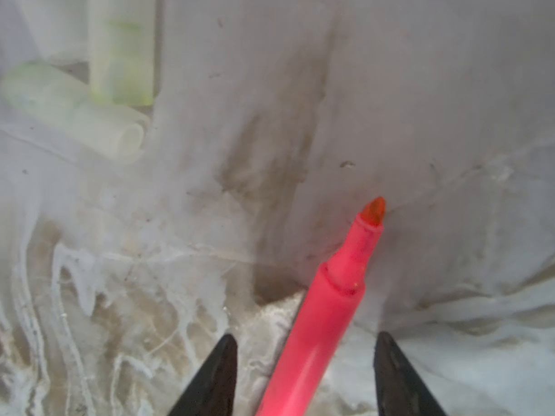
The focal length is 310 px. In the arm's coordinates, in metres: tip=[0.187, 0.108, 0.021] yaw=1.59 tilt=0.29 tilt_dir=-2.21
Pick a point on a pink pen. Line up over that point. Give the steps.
Pink pen: at (329, 306)
Going straight down, the gripper lands at: (302, 350)
Error right in the picture ≈ 0.008 m
Error up in the picture ≈ 0.017 m
Picture right, in the arm's axes = (cos(yaw), sin(yaw)) = (cos(1.59), sin(1.59)) = (-0.019, 1.000)
Picture up, in the arm's axes = (-sin(yaw), cos(yaw)) = (-1.000, -0.019)
Move = error right × picture right + error up × picture up = 0.008 × (-0.019, 1.000) + 0.017 × (-1.000, -0.019) = (-0.017, 0.008) m
Goal = tip + move = (0.187, 0.108) + (-0.017, 0.008) = (0.170, 0.116) m
Distance to move = √((-0.017)² + 0.008²) = 0.019 m
Lined up already (within 0.02 m)? 0.019 < 0.02, so yes
